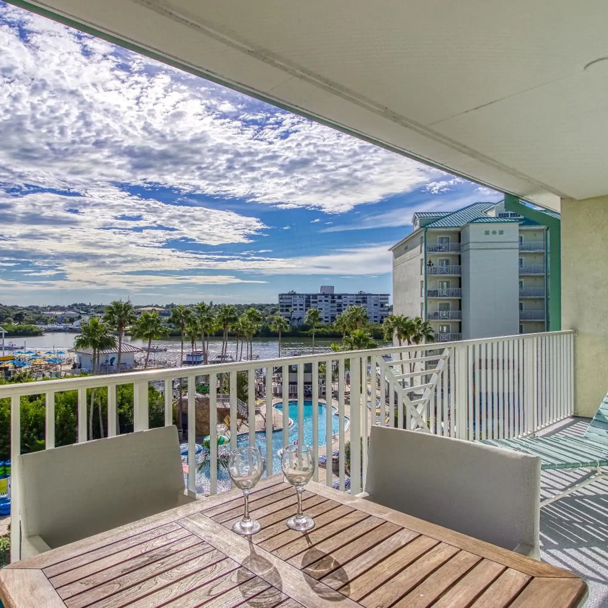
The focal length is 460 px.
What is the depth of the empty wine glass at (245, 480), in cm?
130.2
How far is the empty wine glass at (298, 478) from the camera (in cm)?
131.7
